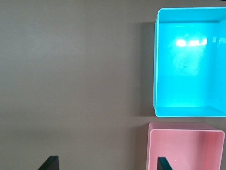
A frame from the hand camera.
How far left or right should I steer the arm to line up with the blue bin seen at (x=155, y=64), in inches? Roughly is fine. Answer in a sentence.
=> Lining my fingers up with the blue bin seen at (x=155, y=64) takes a sideways move of 5 in right.
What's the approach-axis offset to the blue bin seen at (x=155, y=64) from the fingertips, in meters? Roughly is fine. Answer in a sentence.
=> Looking down the gripper's axis, the fingertips are behind the blue bin seen at (x=155, y=64) by 0.40 m.
